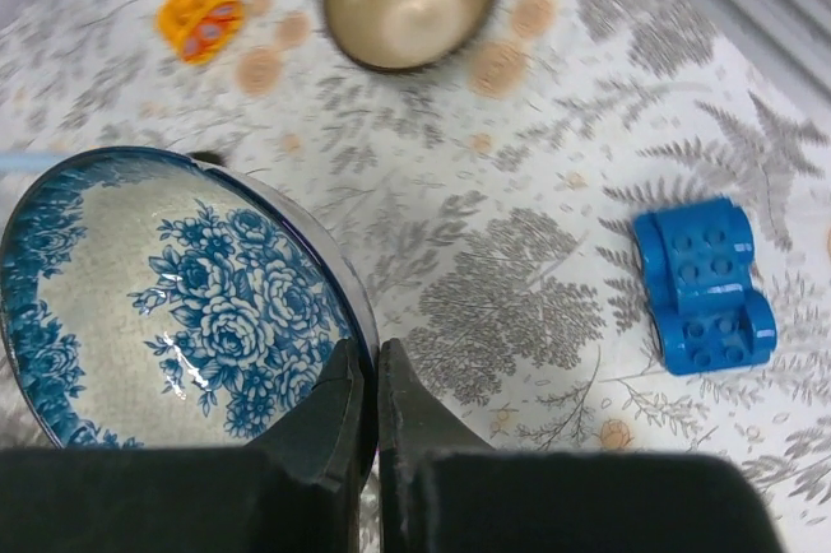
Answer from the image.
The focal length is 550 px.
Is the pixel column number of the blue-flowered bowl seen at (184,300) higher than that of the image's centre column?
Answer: no
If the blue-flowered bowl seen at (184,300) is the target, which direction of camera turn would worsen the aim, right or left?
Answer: right
